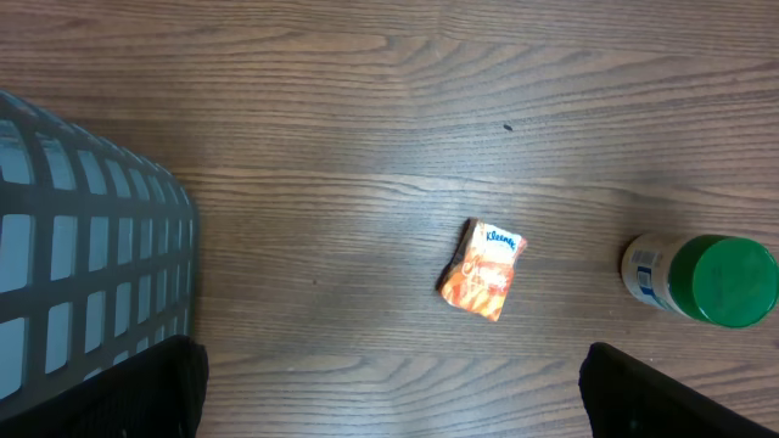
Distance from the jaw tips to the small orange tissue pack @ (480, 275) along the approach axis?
About 7.9 inches along the axis.
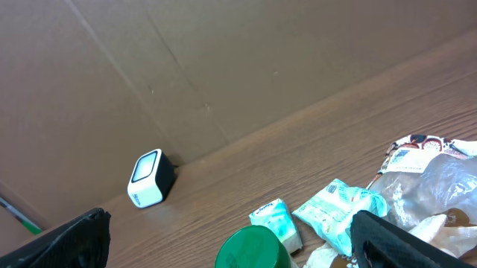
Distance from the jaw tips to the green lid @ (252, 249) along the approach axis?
About 3.2 inches along the axis.
